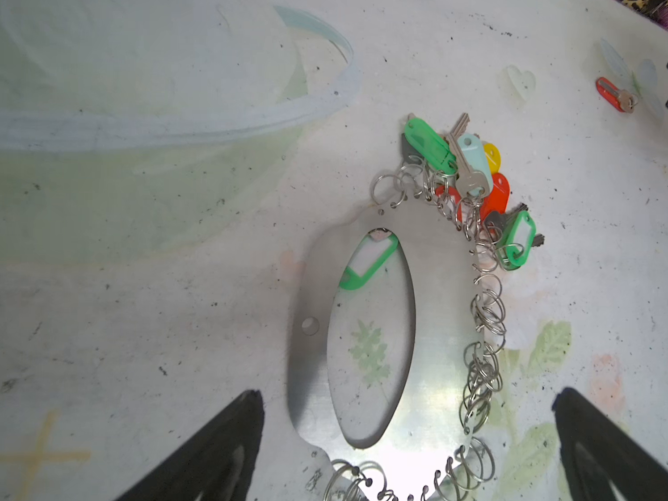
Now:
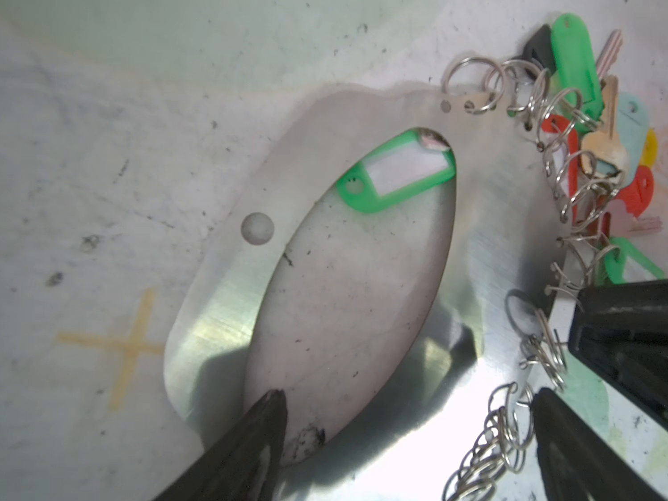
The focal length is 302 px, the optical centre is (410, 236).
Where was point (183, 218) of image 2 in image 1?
[81, 354]
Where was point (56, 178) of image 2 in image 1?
out of view
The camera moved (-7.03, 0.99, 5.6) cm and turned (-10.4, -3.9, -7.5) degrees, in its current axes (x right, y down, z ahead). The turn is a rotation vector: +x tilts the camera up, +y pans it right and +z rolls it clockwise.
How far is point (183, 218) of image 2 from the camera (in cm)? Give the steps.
In image 1: (81, 354)
Lens distortion: small
With the camera's turn undone = (81, 354) rotated by (10.4, 3.9, 7.5) degrees = (126, 252)
Shift in x = 126 − 183 = -57 px
Pixels from centre = 126 − 410 = -284 px
Depth = (focal length × move right − pixels from centre × move ahead) ÷ shift = (302 × (-7.03) − (-284) × 5.6) ÷ (-57) = (-2123.06 − (-1590.4)) ÷ (-57) = -532.66 ÷ (-57) = 9.3 cm
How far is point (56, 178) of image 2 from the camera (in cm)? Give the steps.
In image 1: out of view, so can't triangulate
Depth ≈ 8.1 cm
